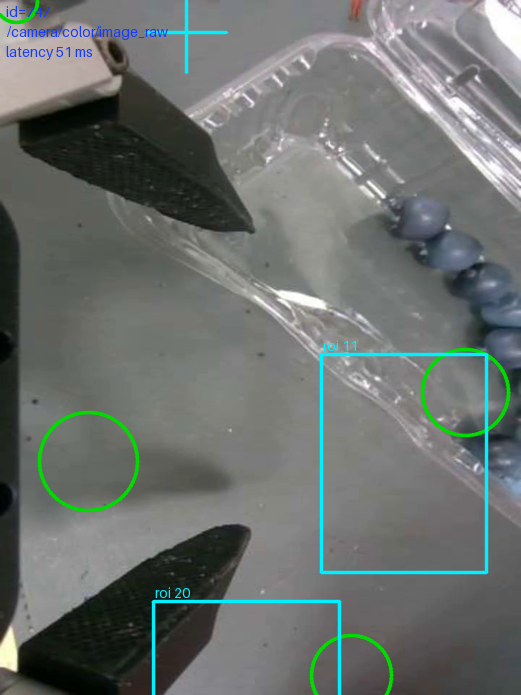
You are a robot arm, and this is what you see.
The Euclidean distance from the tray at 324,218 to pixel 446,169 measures 6 cm.
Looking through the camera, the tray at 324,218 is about 15 cm away.
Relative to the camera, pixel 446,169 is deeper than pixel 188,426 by 4 cm.
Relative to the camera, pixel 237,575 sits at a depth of 14 cm.
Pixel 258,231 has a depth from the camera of 14 cm.
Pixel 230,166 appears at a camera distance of 14 cm.
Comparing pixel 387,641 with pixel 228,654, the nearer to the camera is pixel 228,654.
